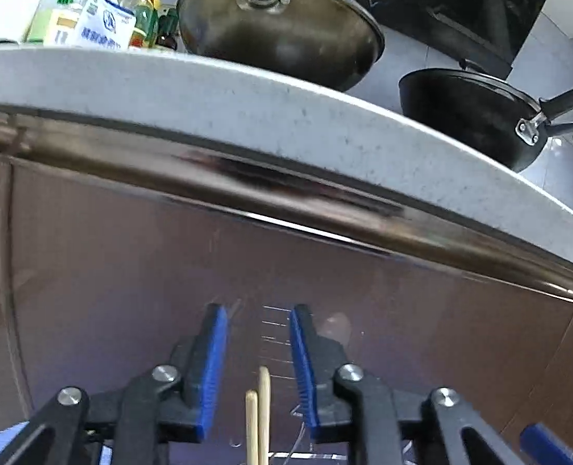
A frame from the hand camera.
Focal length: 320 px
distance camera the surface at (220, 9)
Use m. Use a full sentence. The distance from the camera to the surface at (220, 9) is 0.318m.
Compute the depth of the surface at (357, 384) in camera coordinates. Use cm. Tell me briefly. The surface at (357, 384) appears at a camera distance of 7.7cm.
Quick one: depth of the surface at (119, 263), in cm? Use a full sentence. The camera sees the surface at (119, 263) at a depth of 18.4cm.
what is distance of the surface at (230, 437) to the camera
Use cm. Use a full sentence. From where the picture was taken, the surface at (230, 437) is about 23.1cm away.
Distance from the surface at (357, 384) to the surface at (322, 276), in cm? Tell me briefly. Straight-line distance, the surface at (322, 276) to the surface at (357, 384): 12.2cm.
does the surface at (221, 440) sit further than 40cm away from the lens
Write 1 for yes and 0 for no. 0
